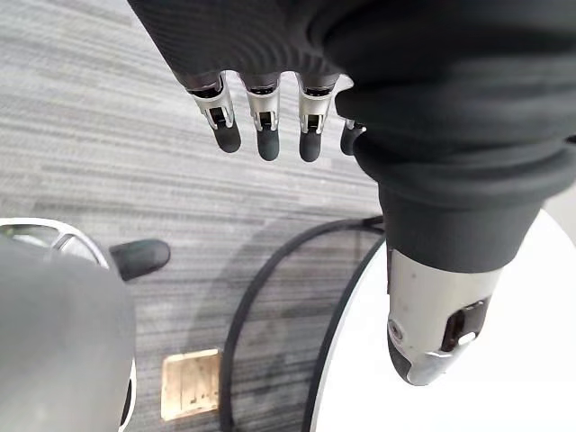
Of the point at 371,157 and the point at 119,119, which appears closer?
the point at 371,157

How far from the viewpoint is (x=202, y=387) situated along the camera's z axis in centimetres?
53.9

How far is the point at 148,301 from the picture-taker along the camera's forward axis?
52.5 cm

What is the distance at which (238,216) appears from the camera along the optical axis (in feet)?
2.010

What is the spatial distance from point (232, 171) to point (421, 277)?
589 mm

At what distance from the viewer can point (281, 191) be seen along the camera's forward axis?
0.664 m

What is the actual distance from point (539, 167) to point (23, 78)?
74.7 cm

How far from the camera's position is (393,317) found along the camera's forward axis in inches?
3.70

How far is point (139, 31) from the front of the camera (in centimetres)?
58.8

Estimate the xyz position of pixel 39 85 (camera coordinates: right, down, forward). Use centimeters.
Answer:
(-47.5, -25.6, 50.3)

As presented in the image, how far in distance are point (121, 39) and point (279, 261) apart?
0.577 metres

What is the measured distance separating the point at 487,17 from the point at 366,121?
0.095 ft

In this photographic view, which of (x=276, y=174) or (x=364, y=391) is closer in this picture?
(x=364, y=391)

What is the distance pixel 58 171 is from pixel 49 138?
0.210 ft

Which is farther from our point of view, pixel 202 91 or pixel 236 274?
pixel 236 274

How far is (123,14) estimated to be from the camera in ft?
1.903

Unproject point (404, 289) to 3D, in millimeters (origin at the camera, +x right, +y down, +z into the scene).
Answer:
(33, 20, 84)

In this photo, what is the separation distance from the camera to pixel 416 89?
53mm

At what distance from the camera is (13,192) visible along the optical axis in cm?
46.5

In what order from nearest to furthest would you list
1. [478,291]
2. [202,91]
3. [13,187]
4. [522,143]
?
[522,143], [478,291], [202,91], [13,187]

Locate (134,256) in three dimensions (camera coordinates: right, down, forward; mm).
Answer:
(-304, 62, 518)

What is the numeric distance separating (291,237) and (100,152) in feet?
1.381

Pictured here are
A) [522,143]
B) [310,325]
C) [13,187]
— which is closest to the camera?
[522,143]
